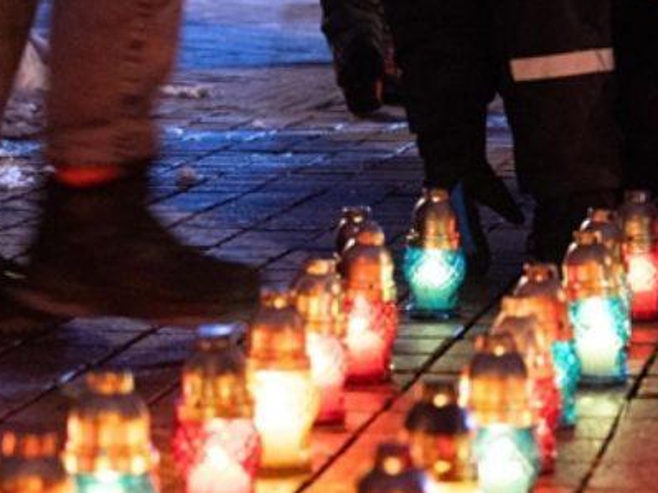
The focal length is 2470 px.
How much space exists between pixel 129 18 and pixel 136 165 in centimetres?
29

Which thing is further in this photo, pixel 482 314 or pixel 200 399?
pixel 482 314

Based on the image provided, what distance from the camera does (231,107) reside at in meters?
9.88

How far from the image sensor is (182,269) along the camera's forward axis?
478 centimetres

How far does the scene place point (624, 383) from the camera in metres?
4.55

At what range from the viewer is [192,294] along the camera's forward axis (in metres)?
4.78

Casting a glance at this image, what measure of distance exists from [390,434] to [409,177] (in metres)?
3.53

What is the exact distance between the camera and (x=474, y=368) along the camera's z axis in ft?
11.6

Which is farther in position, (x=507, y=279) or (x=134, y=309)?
(x=507, y=279)

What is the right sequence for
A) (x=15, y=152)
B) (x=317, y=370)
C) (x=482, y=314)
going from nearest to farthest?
1. (x=317, y=370)
2. (x=482, y=314)
3. (x=15, y=152)

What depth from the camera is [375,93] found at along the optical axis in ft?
20.7

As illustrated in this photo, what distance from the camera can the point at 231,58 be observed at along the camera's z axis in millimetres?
12393

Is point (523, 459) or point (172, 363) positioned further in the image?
point (172, 363)

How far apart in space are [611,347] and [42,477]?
1.76m

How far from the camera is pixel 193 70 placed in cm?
1172

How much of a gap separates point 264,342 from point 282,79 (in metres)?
7.35

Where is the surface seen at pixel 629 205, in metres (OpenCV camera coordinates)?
(0.62, -0.08, 5.13)

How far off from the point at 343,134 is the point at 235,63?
10.8 feet

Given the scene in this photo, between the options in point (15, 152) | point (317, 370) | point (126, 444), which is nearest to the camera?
point (126, 444)

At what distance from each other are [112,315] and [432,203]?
79 cm

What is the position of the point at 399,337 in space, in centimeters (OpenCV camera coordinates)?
(15, 19, 507)

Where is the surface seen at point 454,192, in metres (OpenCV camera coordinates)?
(0.30, -0.13, 5.89)

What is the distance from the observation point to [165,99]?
1007 centimetres
